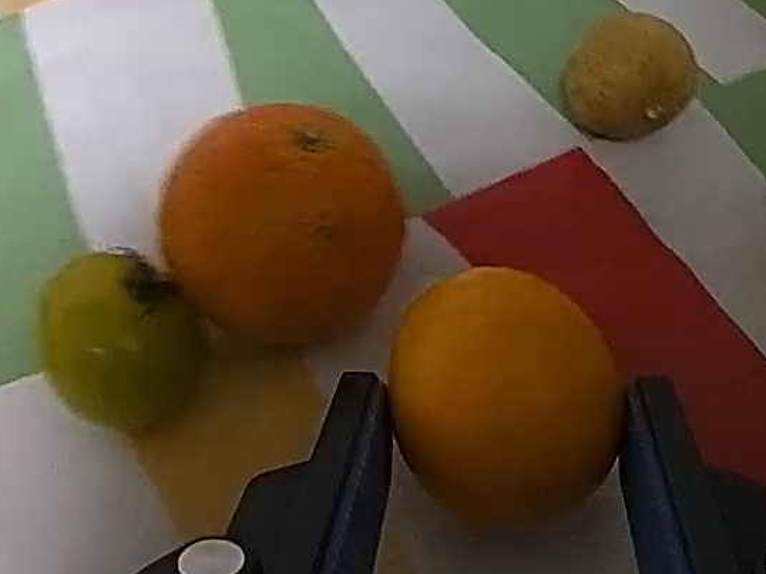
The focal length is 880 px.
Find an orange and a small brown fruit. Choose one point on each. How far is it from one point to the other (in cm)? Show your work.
Orange: at (501, 376), depth ≈ 11.0 cm
Small brown fruit: at (628, 74), depth ≈ 17.2 cm
Gap across the image ≈ 5.2 cm
Depth gap = 17.2 - 11.0 = 6.2 cm
Straight-line distance = √(gap across the image² + depth gap²) = √(5.2² + 6.2²) = 8.1 cm
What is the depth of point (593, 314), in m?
0.156
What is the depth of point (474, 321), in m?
0.114
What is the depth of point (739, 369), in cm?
14.8
